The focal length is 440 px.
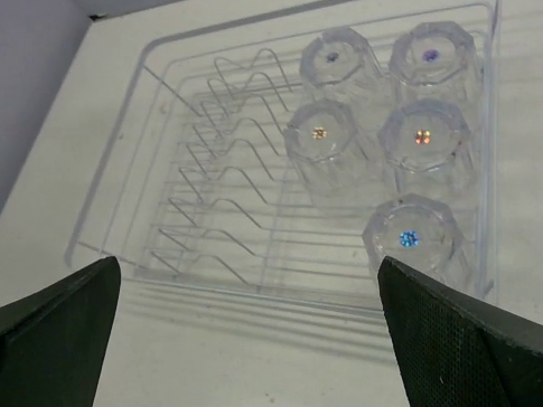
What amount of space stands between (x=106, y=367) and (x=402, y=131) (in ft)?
1.376

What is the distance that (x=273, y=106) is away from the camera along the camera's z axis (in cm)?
56.5

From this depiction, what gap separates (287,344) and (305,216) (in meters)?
0.135

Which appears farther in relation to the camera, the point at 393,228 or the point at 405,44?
the point at 405,44

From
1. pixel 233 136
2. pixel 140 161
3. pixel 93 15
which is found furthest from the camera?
pixel 93 15

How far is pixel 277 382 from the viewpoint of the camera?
41.5 centimetres

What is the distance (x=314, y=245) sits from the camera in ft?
1.507

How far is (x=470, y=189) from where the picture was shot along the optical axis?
41.7cm

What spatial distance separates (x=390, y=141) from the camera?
34.7cm

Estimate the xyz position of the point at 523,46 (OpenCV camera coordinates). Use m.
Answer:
(0.254, -0.159, 0.454)

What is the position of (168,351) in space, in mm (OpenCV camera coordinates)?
(-114, 164, 480)

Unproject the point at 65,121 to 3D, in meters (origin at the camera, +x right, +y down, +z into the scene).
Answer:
(-0.372, -0.149, 0.775)

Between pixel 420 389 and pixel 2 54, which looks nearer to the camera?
pixel 420 389

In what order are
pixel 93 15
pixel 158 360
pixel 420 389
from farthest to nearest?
pixel 93 15
pixel 158 360
pixel 420 389

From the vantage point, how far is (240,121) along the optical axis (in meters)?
0.581

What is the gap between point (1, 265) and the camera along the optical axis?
2.227 feet

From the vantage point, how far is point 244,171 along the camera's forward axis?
54.1 cm

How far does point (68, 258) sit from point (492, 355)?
63.0 centimetres

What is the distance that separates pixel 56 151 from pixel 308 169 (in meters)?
0.552

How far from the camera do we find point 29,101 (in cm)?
82.4

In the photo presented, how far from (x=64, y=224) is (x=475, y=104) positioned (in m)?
0.573

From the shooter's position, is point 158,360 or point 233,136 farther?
point 233,136

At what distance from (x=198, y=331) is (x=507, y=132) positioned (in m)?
0.369
